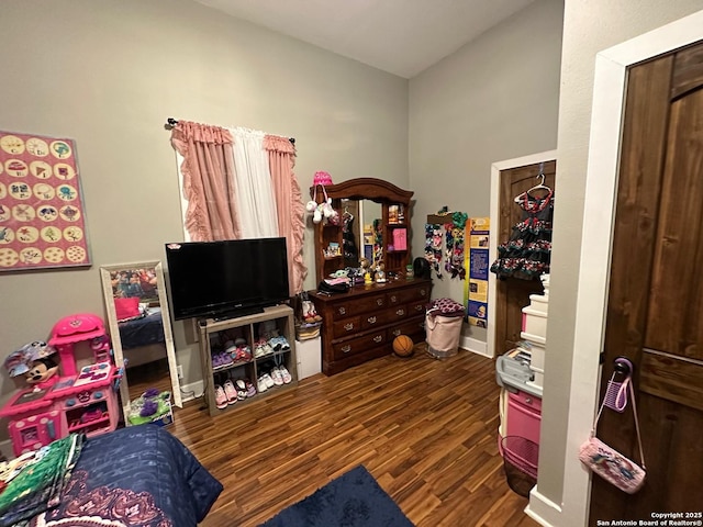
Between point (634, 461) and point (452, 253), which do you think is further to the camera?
point (452, 253)

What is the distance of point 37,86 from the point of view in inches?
68.7

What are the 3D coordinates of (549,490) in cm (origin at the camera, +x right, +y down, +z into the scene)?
(93, 107, 129)

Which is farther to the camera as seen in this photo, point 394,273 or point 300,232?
point 394,273

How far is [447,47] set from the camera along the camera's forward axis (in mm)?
2920

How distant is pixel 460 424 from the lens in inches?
78.2

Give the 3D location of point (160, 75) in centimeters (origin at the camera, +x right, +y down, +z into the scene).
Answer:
(-146, -145, 211)

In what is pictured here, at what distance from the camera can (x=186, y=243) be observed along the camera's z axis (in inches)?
81.8

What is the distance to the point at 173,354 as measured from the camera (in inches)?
88.6

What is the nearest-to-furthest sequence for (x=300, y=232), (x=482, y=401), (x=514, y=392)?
1. (x=514, y=392)
2. (x=482, y=401)
3. (x=300, y=232)

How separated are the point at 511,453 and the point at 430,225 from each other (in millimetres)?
2429

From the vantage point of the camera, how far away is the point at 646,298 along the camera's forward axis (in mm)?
974

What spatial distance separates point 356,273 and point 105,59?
8.67 ft

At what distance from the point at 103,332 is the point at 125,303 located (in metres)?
0.23

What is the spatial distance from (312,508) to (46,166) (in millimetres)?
2619

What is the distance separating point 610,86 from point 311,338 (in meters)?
2.55

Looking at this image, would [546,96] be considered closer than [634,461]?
No

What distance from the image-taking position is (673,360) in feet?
3.08

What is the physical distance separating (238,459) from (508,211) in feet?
9.93

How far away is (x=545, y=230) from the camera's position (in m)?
2.31

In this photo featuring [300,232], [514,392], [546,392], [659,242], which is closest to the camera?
[659,242]

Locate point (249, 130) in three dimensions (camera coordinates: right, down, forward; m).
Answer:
(-0.92, -1.21, 2.49)

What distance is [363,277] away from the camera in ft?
10.3
